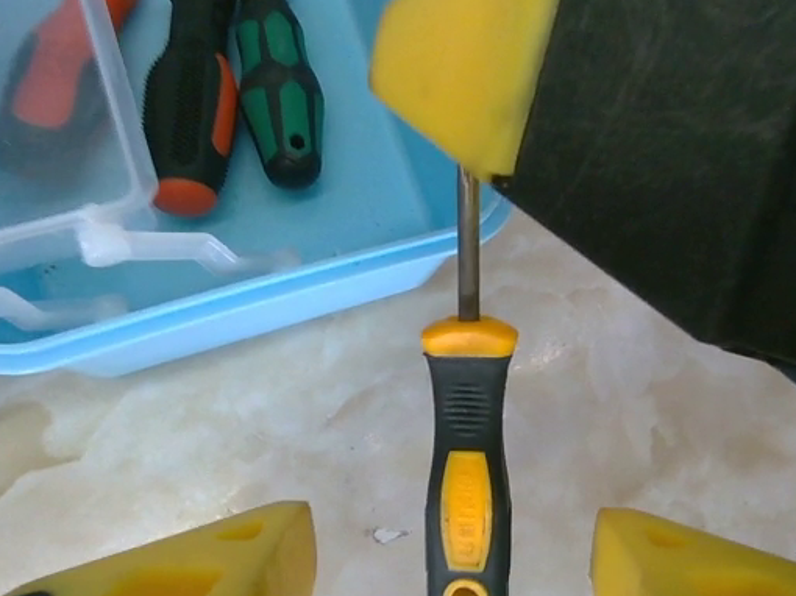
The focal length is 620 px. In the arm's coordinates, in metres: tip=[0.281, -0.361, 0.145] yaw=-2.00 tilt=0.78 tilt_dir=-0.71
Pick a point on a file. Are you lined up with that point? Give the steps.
File: at (469, 479)
Where the gripper would land if lowered straight down: (444, 533)
Error right in the image ≈ 0.004 m
Error up in the image ≈ 0.008 m
Image right, in the arm's axes = (cos(yaw), sin(yaw)) = (cos(-2.00), sin(-2.00)) = (-0.416, -0.909)
Image up, in the arm's axes = (-sin(yaw), cos(yaw)) = (0.909, -0.416)
Move = error right × image right + error up × image up = 0.004 × (-0.416, -0.909) + 0.008 × (0.909, -0.416) = (0.006, -0.007) m
New position = tip + move = (0.281, -0.361) + (0.006, -0.007) = (0.287, -0.368) m
Length of the move = √(0.006² + (-0.007)²) = 0.009 m
Lined up (within 0.02 m)? 0.009 < 0.02, so yes
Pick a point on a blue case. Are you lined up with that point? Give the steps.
Blue case: at (273, 300)
Where the gripper would land if lowered straight down: (444, 533)
Error right in the image ≈ -0.032 m
Error up in the image ≈ 0.053 m
Image right, in the arm's axes = (cos(yaw), sin(yaw)) = (cos(-2.00), sin(-2.00)) = (-0.416, -0.909)
Image up, in the arm's axes = (-sin(yaw), cos(yaw)) = (0.909, -0.416)
Move = error right × image right + error up × image up = -0.032 × (-0.416, -0.909) + 0.053 × (0.909, -0.416) = (0.061, 0.007) m
New position = tip + move = (0.281, -0.361) + (0.061, 0.007) = (0.342, -0.354) m
Length of the move = √(0.061² + 0.007²) = 0.061 m
Lined up (within 0.02 m)? 0.061 ≥ 0.02, so no
